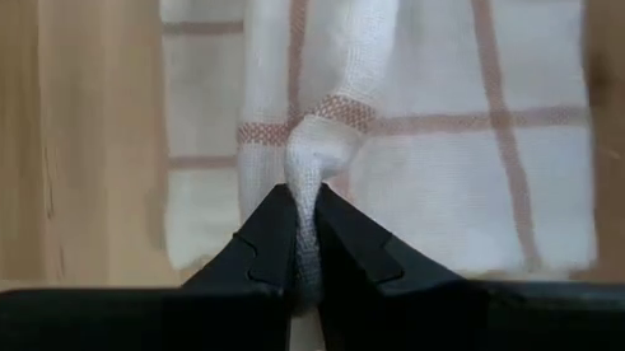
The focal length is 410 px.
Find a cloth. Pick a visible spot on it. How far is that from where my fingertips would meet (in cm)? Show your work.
Where the fingertips would meet: pixel (304, 203), depth ≈ 10.9 cm
Cloth: pixel (400, 102), depth ≈ 17.8 cm
Forward = object depth - fingertip depth = 17.8 - 10.9 = 6.9 cm
Right of the fingertips ≈ 4.8 cm
Down from the fingertips ≈ -3.2 cm
Distance = √(forward² + right² + down²) = √(6.9² + 4.8² + (-3.2)²) = 9.0 cm
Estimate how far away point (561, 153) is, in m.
0.164
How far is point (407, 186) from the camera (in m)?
0.176
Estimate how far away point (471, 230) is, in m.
0.171
